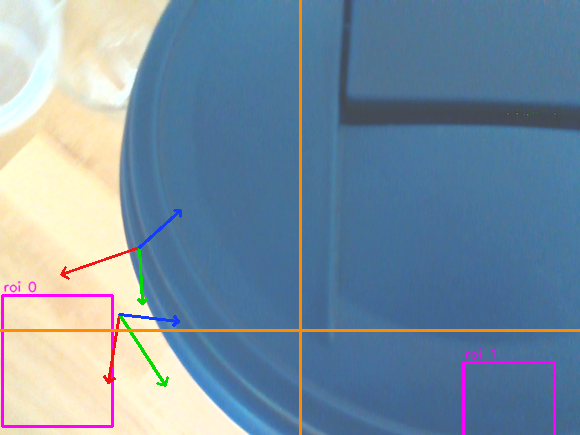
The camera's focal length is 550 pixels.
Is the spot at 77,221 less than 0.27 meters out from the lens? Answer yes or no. No
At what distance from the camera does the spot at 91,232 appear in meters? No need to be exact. 0.45
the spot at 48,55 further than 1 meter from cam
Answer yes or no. No
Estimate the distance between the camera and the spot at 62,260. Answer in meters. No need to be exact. 0.44
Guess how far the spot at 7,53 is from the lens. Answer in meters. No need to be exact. 0.45
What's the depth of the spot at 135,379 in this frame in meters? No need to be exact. 0.44
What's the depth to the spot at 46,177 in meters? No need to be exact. 0.45
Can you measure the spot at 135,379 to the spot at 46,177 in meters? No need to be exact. 0.18
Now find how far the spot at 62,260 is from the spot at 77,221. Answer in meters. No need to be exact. 0.03
